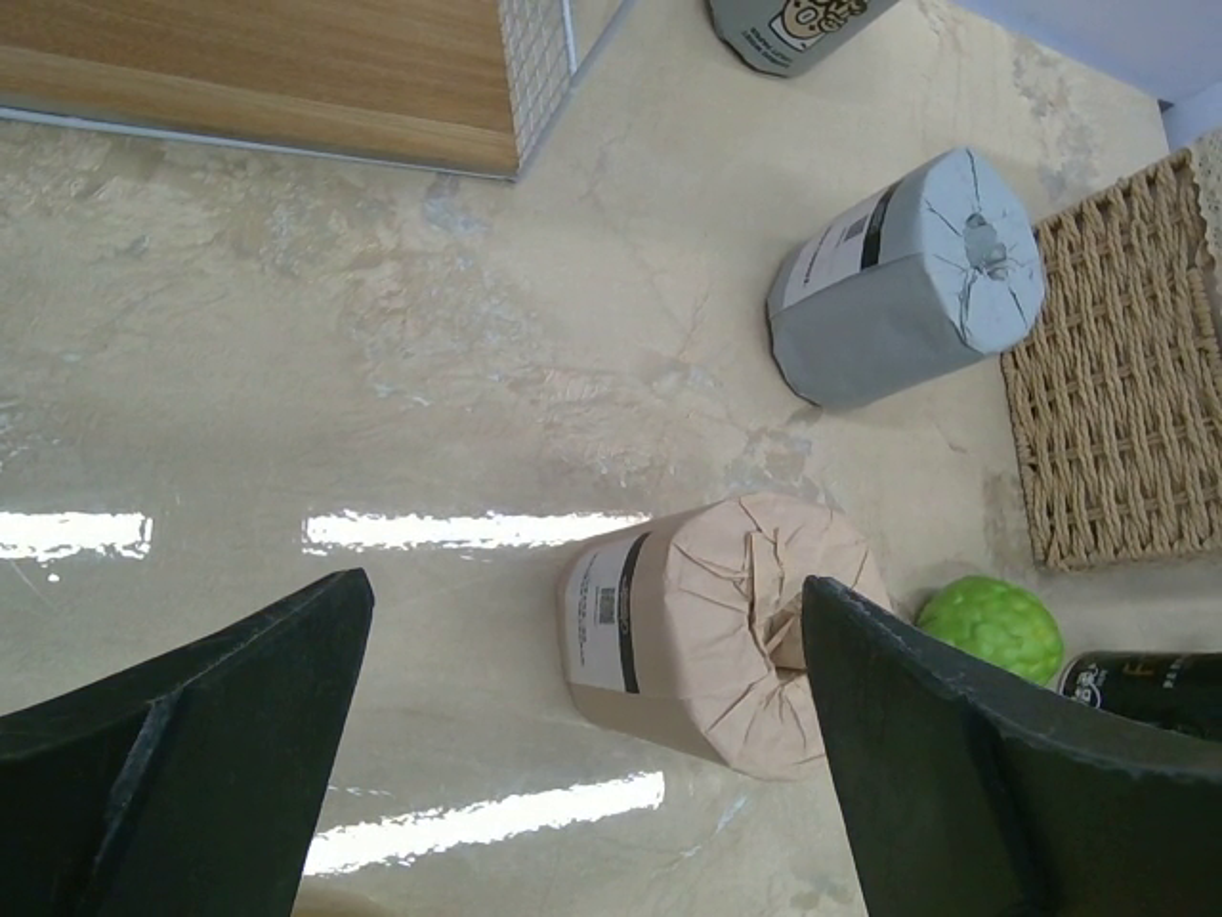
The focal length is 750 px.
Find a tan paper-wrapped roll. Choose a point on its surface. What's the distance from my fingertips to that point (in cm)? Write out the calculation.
Where the fingertips would meet: pixel (582, 587), depth: about 14.8 cm
Tan paper-wrapped roll: pixel (680, 606), depth: about 25.6 cm
Ahead = object depth - fingertip depth = 25.6 - 14.8 = 10.8 cm
Right of the fingertips: about 2.8 cm
Down from the fingertips: about 2.4 cm
Straight-line distance = sqrt(ahead^2 + right^2 + down^2) = sqrt(10.8^2 + 2.8^2 + 2.4^2) = 11.4 cm
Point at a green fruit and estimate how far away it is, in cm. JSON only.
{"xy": [982, 616], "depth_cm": 41.1}
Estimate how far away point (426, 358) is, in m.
0.345
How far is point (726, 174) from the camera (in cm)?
45.8
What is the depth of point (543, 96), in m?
0.344
